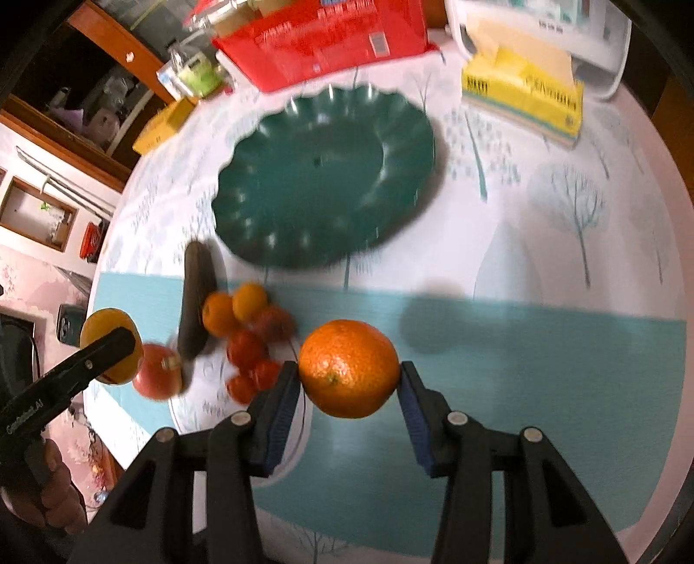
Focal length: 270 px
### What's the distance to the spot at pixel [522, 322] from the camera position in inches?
6.6

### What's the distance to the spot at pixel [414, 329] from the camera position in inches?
7.6

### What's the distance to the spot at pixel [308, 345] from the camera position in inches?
4.3

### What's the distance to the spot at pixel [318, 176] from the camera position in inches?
9.6

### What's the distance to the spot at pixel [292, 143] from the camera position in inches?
10.6

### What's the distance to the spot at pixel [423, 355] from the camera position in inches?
7.3

